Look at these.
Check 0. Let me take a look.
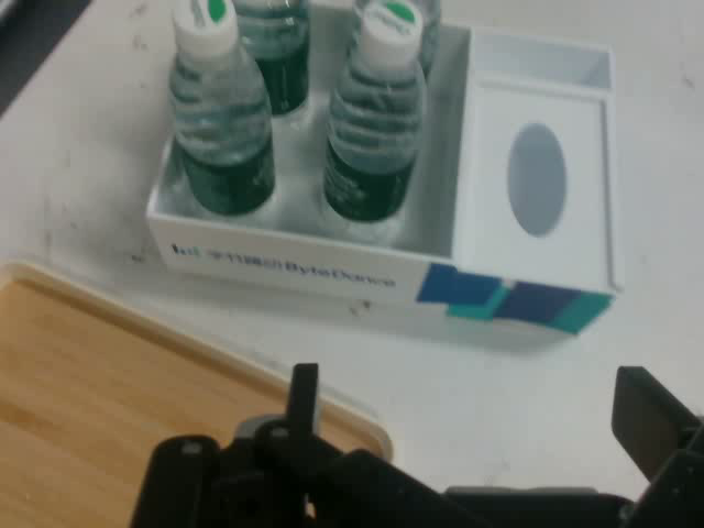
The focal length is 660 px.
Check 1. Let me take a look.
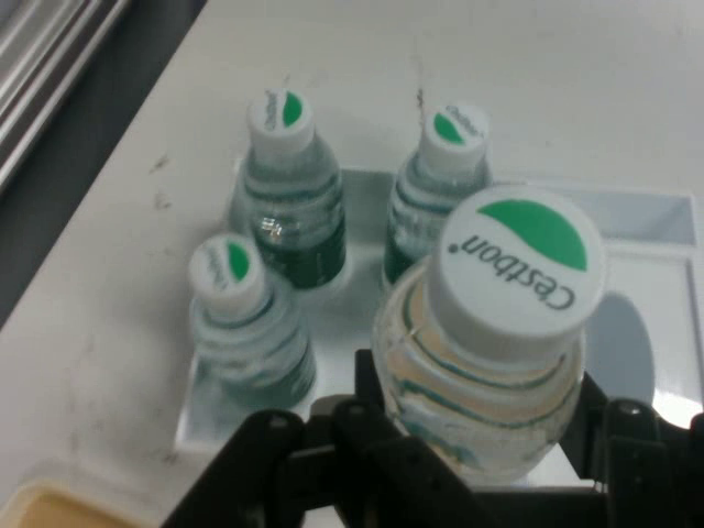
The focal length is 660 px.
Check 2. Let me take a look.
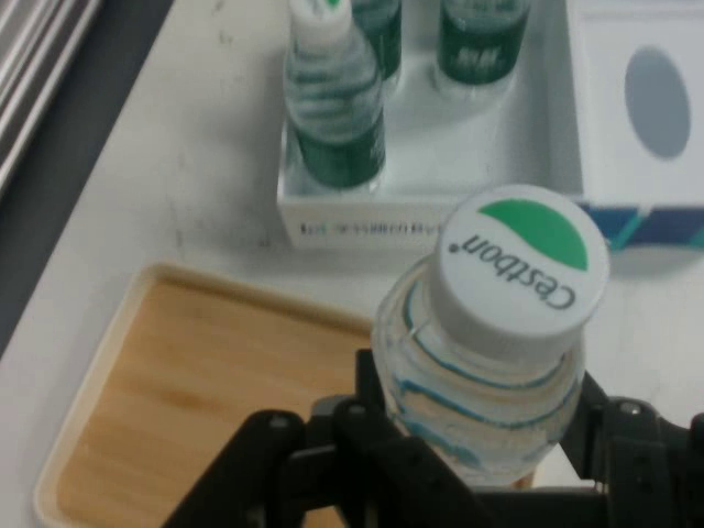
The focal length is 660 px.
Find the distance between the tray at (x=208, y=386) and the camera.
45.6 cm
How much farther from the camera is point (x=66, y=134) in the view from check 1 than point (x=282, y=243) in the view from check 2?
8.3 cm
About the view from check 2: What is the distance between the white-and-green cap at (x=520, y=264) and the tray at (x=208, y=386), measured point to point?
36.9 cm
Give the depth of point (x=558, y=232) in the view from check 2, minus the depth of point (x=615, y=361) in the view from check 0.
-34.2 cm
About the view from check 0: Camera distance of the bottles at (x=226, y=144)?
38.6 cm
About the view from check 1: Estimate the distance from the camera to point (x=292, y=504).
12.5 cm
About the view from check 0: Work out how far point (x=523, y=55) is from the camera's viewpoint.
49.9 cm
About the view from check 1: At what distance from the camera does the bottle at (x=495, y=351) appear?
12.2 cm
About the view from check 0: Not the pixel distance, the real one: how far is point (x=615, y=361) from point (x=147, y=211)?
32.8 cm
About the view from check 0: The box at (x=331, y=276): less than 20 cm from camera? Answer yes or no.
no
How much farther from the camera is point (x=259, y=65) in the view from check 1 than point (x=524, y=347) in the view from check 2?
45.6 cm
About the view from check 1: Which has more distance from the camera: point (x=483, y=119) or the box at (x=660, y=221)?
the box at (x=660, y=221)
